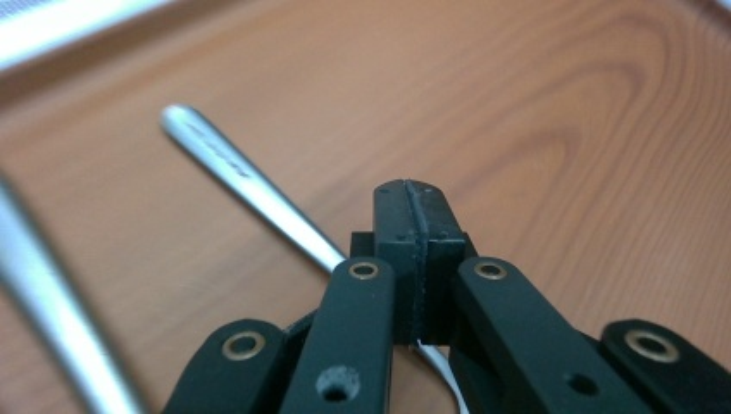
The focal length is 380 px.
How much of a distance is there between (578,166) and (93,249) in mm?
188

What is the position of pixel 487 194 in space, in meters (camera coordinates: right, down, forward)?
(0.049, -0.005, 0.150)

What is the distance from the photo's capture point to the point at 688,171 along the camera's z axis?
7.17 inches

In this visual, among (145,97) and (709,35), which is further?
(709,35)

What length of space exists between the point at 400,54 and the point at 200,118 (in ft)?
0.298

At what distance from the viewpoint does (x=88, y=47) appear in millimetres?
126

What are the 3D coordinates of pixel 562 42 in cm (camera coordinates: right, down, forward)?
(10.5, -8.8, 19.9)

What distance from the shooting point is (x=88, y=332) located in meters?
0.096

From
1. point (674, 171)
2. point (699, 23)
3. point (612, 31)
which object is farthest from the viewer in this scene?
point (699, 23)

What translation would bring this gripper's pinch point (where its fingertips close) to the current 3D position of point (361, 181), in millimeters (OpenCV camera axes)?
(-11, -11, 28)

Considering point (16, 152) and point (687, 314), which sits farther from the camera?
point (687, 314)

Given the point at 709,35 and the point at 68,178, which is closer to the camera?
the point at 68,178

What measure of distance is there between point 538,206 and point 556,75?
0.078m

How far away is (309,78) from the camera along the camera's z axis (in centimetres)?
15.2

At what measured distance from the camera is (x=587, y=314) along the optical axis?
14.0 cm

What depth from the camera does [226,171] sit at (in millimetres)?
128

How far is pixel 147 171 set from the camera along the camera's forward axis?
123 millimetres

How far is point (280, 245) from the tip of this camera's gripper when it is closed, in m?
0.041

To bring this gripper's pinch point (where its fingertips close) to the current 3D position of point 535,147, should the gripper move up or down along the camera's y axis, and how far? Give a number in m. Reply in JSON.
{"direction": "up", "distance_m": 0.028}

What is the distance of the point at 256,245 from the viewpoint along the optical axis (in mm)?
122

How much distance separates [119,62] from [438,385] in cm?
15.6

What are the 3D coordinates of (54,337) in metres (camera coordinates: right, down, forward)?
(-0.080, 0.033, 0.095)

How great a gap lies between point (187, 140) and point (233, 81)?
0.101ft

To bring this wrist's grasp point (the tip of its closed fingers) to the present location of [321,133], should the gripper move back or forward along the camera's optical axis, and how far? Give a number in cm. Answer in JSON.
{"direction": "forward", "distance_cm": 3.2}

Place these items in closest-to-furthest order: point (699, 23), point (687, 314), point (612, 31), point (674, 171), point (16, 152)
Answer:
point (16, 152) < point (687, 314) < point (674, 171) < point (612, 31) < point (699, 23)

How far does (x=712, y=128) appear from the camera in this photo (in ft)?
0.651

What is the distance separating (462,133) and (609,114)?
8.5 centimetres
